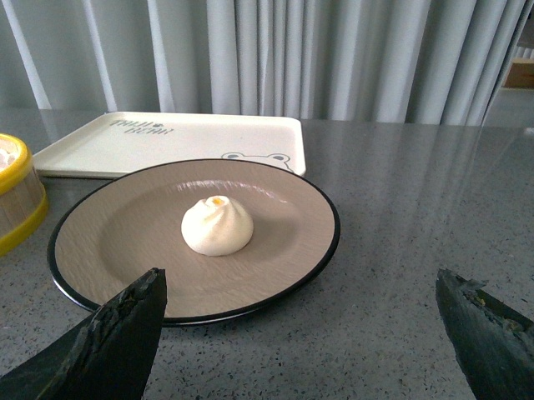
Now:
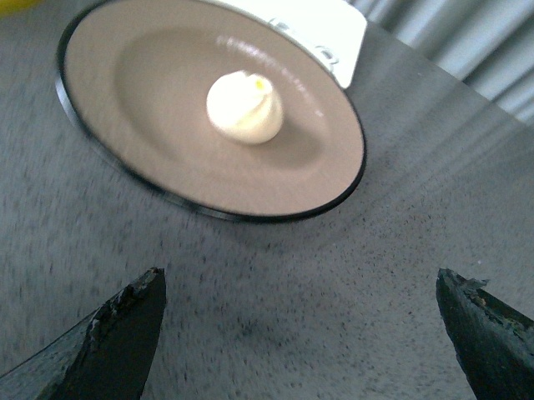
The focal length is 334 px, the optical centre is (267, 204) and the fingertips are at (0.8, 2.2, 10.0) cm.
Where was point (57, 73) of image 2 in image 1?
[50, 270]
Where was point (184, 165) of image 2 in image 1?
[179, 294]
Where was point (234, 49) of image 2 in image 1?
[194, 188]
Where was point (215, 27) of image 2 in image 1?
[173, 181]
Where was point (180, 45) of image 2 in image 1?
[149, 205]
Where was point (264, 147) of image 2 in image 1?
[246, 248]
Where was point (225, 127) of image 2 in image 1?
[204, 247]
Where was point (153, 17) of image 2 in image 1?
[120, 196]
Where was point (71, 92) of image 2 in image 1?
[63, 278]
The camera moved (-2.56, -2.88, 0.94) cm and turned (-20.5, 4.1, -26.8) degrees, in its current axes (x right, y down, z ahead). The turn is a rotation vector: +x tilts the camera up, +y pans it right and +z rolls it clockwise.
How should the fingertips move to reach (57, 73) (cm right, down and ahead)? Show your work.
Match in image 1: (50, 270)
Lens distortion: small
With the camera's turn undone = (50, 270) rotated by (20.5, -4.1, 26.8) degrees = (25, 31)
Shift in y = 31 − 73 = -42 px
Pixels from centre = 31 − 204 = -173 px
Depth = (focal length × move down − pixels from centre × move ahead) / shift = (334 × (-2.88) − (-173) × 0.94) / (-42) = (-961.92 − (-162.62)) / (-42) = -799.3 / (-42) = 19.0 cm
Right of the camera ≈ -12.1 cm
Down from the camera ≈ -7.5 cm
From the fingertips = (right, down, depth) − fingertips = (-12.1, -7.5, 19.0) − (0.8, 2.2, 10.0) = (-12.9, -9.7, 9.0) cm
If I closed now, would that point be between the fingertips? no
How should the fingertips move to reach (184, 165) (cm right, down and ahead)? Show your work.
Match in image 1: (179, 294)
Lens distortion: small
With the camera's turn undone = (179, 294) rotated by (20.5, -4.1, 26.8) degrees = (150, 122)
Shift in y = 122 − 165 = -43 px
Pixels from centre = 122 − 204 = -82 px
Depth = (focal length × move down − pixels from centre × move ahead) / shift = (334 × (-2.88) − (-82) × 0.94) / (-43) = (-961.92 − (-77.08)) / (-43) = -884.84 / (-43) = 20.6 cm
Right of the camera = (x − centre x) × depth / focal length = (184 − 267) × 20.6 / 334 = -5.1 cm
Down from the camera = (y − centre y) × depth / focal length = (165 − 204) × 20.6 / 334 = -2.4 cm
From the fingertips = (right, down, depth) − fingertips = (-5.1, -2.4, 20.6) − (0.8, 2.2, 10.0) = (-5.9, -4.6, 10.6) cm
If I closed now, would that point be between the fingertips? no
